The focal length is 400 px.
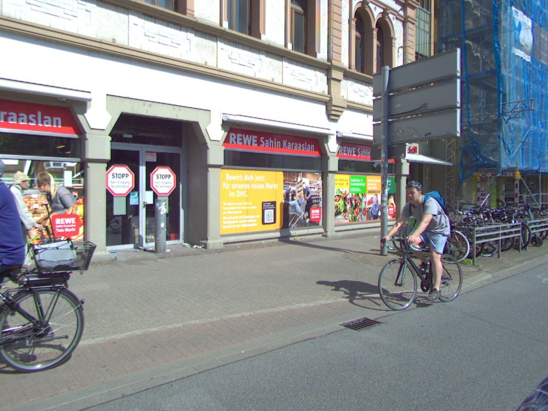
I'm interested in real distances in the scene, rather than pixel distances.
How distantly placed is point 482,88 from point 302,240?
16618mm

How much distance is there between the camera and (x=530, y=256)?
1040cm

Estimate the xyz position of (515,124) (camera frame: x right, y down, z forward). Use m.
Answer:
(10.68, -3.48, 19.19)

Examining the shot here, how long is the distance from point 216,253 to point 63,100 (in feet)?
14.5

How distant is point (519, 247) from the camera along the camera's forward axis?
1179 centimetres

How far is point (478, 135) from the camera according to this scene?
21303 mm

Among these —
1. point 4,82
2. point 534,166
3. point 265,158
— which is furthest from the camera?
point 534,166

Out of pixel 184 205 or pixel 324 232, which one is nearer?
pixel 184 205

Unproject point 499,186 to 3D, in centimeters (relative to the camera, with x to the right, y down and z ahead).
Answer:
(1255, -102, 2418)

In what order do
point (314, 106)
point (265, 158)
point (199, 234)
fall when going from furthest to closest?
point (265, 158)
point (314, 106)
point (199, 234)

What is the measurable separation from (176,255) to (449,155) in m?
16.7

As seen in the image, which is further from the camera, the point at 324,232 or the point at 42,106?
the point at 324,232

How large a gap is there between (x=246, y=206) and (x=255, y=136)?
1.86m

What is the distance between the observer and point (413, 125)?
368 inches

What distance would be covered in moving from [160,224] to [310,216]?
15.3 ft

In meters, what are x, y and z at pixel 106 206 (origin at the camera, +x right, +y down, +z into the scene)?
(-3.37, 0.03, 7.72)

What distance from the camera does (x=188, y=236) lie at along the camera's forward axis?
10190 mm

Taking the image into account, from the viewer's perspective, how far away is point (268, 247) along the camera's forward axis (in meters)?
10.2

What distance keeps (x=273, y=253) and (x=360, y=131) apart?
6.43 m

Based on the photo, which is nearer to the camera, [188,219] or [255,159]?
[188,219]

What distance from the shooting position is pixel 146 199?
449 inches

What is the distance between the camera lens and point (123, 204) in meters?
8.93

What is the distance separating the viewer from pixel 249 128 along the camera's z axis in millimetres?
10639
